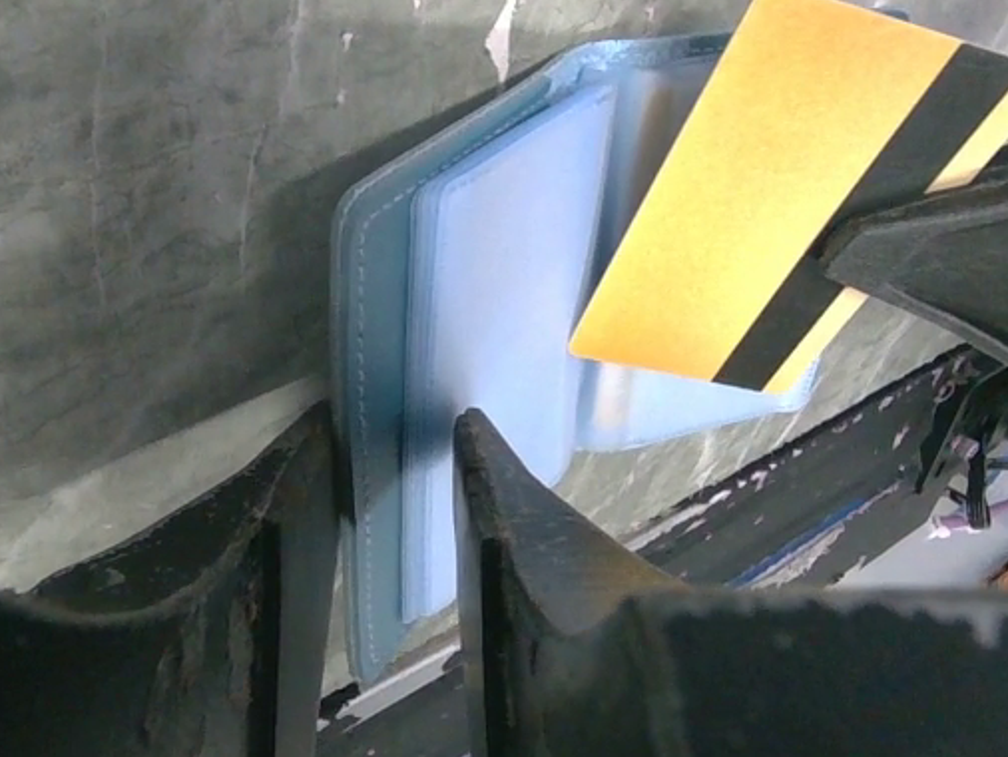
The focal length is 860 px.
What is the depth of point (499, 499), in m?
0.099
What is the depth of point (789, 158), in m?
0.154
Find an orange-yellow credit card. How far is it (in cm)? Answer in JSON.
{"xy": [853, 116], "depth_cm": 14.8}
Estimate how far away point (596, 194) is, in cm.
16.8
